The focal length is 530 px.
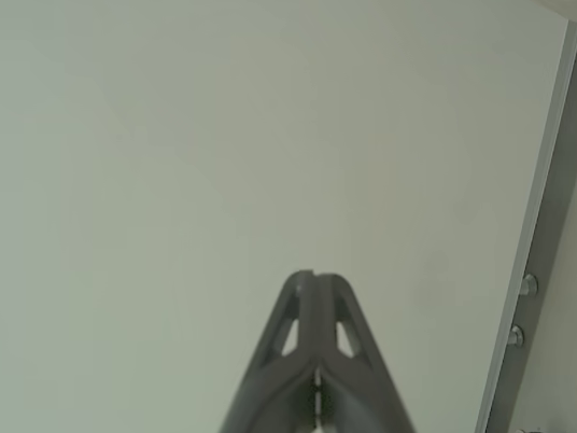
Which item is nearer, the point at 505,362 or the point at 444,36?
the point at 444,36

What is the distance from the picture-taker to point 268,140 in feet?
2.19

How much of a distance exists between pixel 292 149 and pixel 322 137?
0.04 m

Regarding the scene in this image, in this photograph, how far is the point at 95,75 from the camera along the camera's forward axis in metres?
0.62

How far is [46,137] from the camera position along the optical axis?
0.64 m

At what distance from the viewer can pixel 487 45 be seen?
64.8cm

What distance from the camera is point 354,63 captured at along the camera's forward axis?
642 mm

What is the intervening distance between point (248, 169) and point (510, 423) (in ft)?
2.24

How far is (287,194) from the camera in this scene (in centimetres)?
70.1

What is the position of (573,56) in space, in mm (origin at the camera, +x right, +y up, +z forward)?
(356, 200, 662)

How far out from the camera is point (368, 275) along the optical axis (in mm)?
764

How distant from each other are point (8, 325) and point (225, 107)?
430 mm

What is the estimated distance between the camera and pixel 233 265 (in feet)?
2.41

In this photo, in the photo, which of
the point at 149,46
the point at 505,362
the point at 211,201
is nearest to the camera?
the point at 149,46

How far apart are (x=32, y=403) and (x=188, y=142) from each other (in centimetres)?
47.7

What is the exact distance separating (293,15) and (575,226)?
1.637ft

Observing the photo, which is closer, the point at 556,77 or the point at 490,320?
the point at 556,77

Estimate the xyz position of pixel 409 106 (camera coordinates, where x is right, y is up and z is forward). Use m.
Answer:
(0.152, 0.137, 0.669)

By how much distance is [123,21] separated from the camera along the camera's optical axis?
59.8cm

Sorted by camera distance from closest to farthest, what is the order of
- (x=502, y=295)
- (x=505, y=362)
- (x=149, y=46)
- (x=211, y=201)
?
(x=149, y=46)
(x=211, y=201)
(x=502, y=295)
(x=505, y=362)

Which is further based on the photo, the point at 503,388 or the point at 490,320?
the point at 503,388

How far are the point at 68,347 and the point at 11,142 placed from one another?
302mm

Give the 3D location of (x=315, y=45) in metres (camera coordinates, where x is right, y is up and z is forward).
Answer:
(0.032, 0.198, 0.630)
